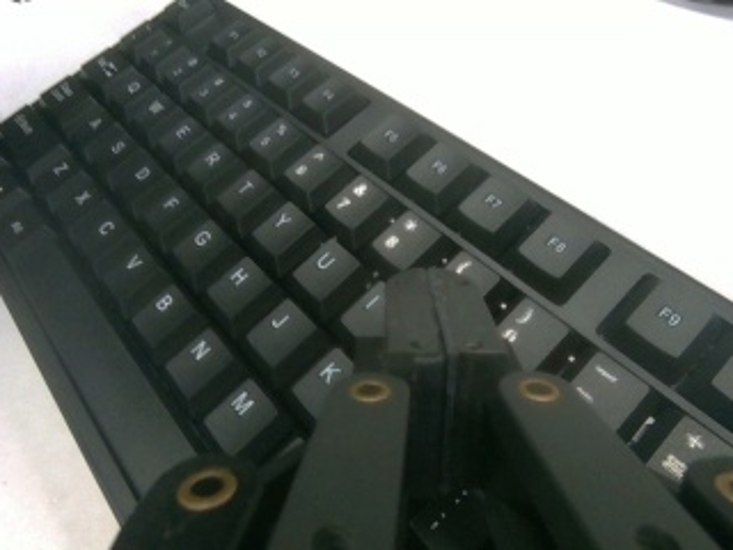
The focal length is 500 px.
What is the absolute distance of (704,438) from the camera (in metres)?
0.090

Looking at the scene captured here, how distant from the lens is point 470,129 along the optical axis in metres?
0.169

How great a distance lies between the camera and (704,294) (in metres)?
0.103

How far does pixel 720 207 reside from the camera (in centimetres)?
13.7

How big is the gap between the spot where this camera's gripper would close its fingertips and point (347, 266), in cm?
2.3

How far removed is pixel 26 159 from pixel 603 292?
19.0 cm

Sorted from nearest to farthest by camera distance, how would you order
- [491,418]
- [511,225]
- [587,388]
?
[491,418] < [587,388] < [511,225]

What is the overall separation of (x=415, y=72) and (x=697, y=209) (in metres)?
0.109

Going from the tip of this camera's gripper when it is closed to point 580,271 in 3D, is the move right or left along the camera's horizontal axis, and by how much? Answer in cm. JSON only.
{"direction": "right", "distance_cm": 3.7}

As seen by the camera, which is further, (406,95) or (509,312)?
(406,95)

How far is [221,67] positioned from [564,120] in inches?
4.78

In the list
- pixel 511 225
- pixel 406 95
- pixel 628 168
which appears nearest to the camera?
pixel 511 225

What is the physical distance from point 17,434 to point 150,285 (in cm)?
6.0

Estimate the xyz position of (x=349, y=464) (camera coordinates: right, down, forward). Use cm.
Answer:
(-0.2, 2.1, 5.5)

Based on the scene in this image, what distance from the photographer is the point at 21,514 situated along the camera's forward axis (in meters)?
0.133

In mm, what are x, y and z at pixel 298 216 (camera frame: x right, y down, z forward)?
(-18, -16, 136)

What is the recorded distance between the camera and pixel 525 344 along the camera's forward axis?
105 millimetres

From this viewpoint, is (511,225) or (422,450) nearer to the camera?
(422,450)

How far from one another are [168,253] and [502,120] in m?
0.116

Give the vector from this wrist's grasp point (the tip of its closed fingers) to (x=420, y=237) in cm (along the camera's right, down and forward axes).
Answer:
(0.1, -1.6, 1.2)

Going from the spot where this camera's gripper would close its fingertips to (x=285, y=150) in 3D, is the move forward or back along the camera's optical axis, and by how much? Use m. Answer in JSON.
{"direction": "forward", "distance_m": 0.037}

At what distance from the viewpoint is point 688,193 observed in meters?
0.141

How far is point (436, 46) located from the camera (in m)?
0.195

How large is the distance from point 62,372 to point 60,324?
14mm

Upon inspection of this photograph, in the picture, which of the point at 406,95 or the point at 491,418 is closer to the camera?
the point at 491,418

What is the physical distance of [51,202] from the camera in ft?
0.533

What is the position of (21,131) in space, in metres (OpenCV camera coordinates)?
(-0.127, -0.053, 0.186)
